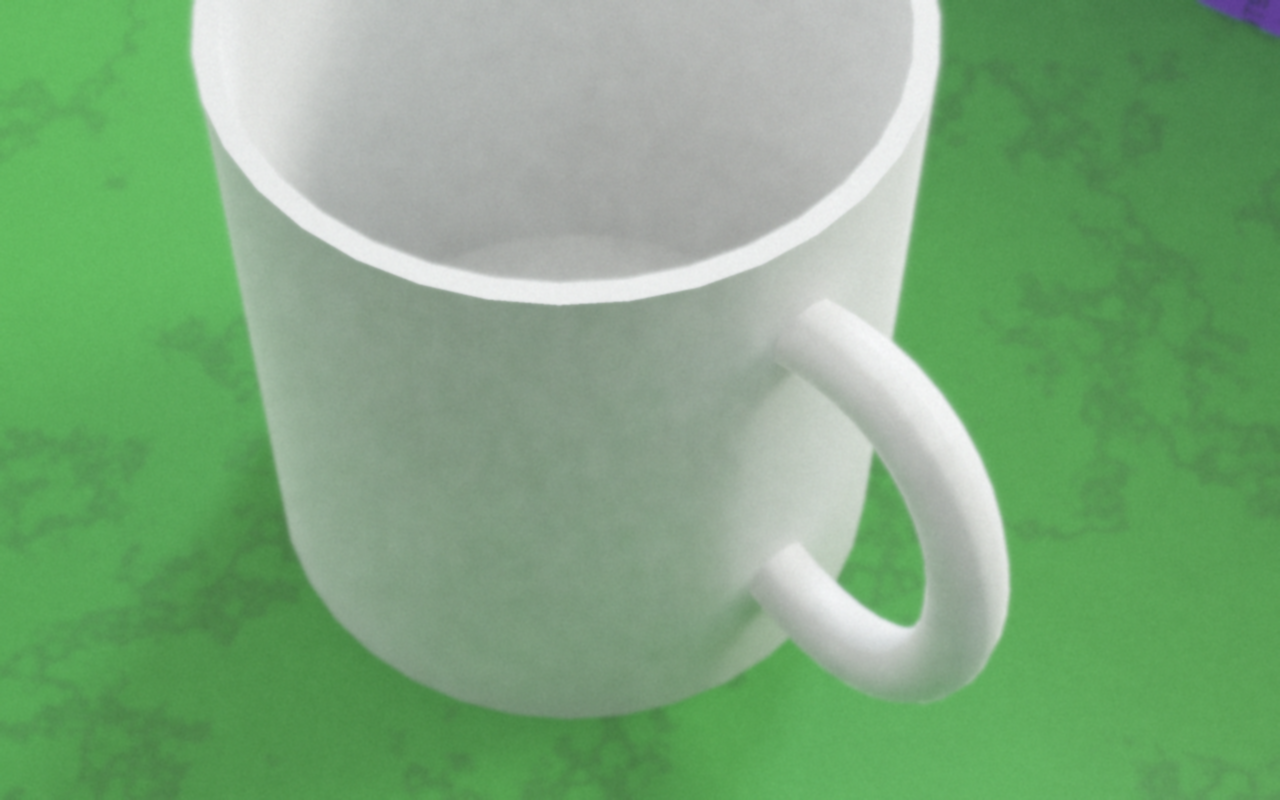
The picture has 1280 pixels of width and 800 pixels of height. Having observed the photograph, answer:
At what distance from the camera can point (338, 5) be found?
1.051 ft

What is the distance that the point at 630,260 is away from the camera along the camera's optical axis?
0.381 meters

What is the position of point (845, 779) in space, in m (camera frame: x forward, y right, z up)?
(0.331, 0.030, -0.055)

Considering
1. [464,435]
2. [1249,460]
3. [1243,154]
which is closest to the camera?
[464,435]

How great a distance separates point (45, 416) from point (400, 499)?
9.3cm

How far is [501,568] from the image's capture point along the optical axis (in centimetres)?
30.3

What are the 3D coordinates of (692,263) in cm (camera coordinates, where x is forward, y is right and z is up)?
(38.1, 0.9, 2.3)

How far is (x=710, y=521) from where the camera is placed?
300mm

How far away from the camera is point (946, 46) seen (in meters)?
0.416

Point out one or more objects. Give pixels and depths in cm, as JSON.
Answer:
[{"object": "mug", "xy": [596, 412], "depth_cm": 27.4}]

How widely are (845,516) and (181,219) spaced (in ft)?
0.426

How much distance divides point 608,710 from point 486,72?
0.322 ft

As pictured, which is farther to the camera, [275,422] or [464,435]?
[275,422]

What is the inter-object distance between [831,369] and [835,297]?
13 millimetres

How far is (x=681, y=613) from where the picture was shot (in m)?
0.317

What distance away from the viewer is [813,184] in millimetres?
344

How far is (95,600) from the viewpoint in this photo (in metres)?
0.346

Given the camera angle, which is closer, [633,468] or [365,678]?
[633,468]
